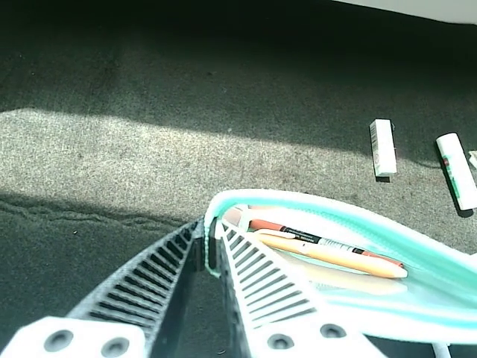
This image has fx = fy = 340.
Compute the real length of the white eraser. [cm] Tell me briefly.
I make the white eraser about 6.2 cm.
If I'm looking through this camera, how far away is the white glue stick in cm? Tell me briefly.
Approximately 33.6 cm.
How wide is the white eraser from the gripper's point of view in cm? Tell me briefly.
Best guess: 2.2 cm.
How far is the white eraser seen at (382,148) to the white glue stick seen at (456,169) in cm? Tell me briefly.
roughly 7.6 cm
